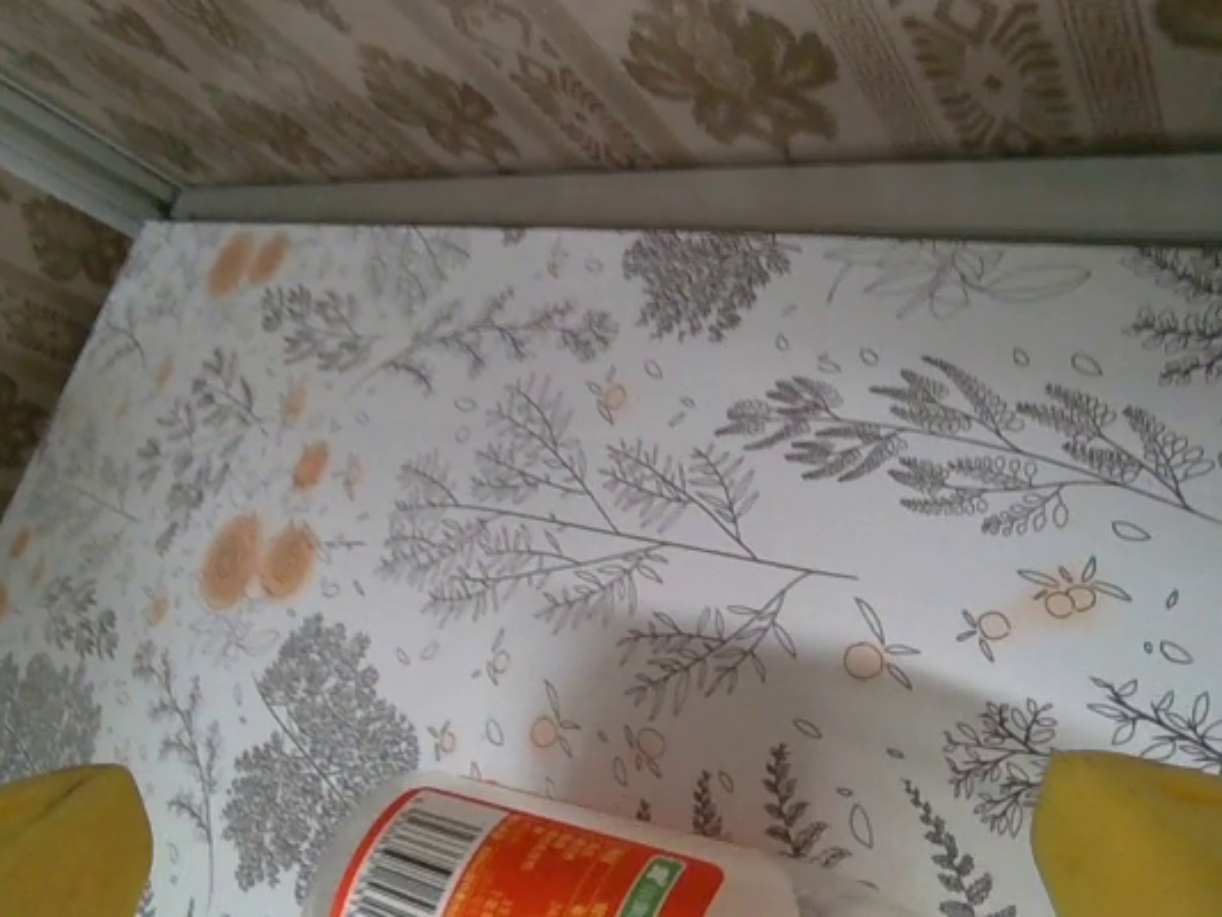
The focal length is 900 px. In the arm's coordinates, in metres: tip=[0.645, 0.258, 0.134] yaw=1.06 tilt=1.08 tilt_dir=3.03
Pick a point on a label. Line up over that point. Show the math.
Label: at (473, 904)
Going straight down, the gripper lands at: (931, 861)
Offset right in the image ≈ -0.066 m
Offset up in the image ≈ -0.006 m
Image right, in the arm's axes = (cos(yaw), sin(yaw)) = (cos(1.06), sin(1.06)) = (0.489, 0.872)
Image up, in the arm's axes = (-sin(yaw), cos(yaw)) = (-0.872, 0.489)
Move = offset right × image right + offset up × image up = -0.066 × (0.489, 0.872) + (-0.006) × (-0.872, 0.489) = (-0.027, -0.060) m
New position = tip + move = (0.645, 0.258) + (-0.027, -0.060) = (0.618, 0.198) m
Length of the move = √((-0.027)² + (-0.060)²) = 0.066 m
Lined up to begin with (within 0.02 m)? 0.066 ≥ 0.02, so no
